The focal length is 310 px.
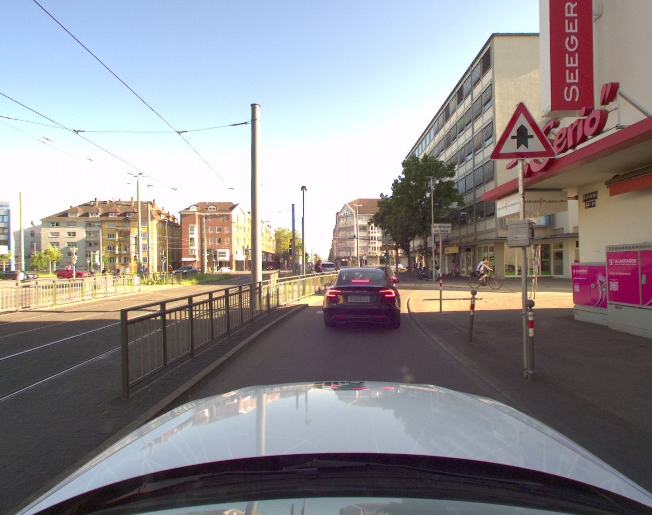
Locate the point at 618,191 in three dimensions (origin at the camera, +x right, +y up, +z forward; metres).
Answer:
(6.02, 1.33, 6.25)

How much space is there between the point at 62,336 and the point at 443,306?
33.4ft

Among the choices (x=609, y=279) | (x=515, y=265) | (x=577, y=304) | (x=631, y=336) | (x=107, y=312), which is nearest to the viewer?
(x=631, y=336)

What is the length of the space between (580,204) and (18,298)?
54.0 ft

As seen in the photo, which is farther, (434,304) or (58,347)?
(434,304)

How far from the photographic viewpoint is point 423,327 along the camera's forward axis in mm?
7198

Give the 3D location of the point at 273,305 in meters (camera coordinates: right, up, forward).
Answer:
(-1.55, -1.43, 9.34)

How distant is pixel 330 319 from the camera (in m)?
7.13

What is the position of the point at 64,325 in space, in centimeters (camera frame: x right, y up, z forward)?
(-636, -164, 782)

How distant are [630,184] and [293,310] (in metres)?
8.41

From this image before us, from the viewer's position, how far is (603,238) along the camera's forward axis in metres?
7.05

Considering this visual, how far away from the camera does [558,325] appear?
6.82 metres

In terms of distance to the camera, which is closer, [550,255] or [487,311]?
[487,311]

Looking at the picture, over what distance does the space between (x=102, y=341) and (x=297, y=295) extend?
6.44 m

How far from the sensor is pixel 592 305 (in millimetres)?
6975

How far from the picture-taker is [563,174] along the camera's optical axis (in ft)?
22.4

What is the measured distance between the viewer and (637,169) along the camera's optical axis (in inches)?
236

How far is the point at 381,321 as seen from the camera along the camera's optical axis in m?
6.82

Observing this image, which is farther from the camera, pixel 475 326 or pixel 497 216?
pixel 497 216

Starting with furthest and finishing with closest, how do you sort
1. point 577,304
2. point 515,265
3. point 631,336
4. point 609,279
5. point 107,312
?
point 515,265 → point 107,312 → point 577,304 → point 609,279 → point 631,336

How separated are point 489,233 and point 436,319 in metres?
22.0

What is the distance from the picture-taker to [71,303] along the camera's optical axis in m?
12.6

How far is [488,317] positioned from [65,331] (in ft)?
32.8
